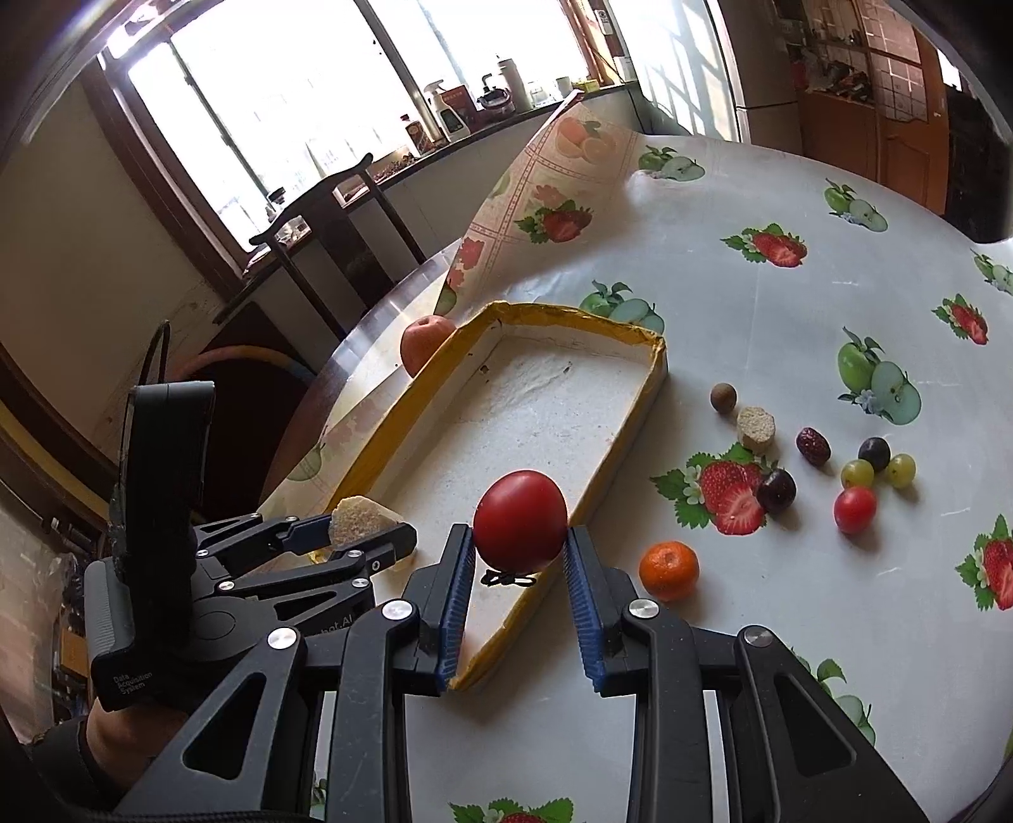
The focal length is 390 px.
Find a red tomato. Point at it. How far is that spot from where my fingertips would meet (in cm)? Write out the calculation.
Where the fingertips would meet: at (520, 543), depth ~ 12.9 cm
Red tomato: at (520, 521), depth ~ 11.0 cm
Ahead = object depth - fingertip depth = 11.0 - 12.9 = -1.9 cm
Right of the fingertips ~ 0.0 cm
Down from the fingertips ~ -1.2 cm
Total distance = sqrt(ahead**2 + right**2 + down**2) = sqrt((-1.9)**2 + 0.0**2 + (-1.2)**2) = 2.2 cm
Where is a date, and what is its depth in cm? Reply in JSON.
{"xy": [813, 445], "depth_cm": 21.3}
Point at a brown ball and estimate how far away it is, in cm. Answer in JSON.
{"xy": [722, 397], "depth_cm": 26.0}
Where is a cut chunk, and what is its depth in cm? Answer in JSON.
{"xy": [756, 428], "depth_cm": 23.9}
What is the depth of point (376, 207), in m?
1.05
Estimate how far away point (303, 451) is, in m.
0.51
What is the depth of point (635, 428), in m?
0.27
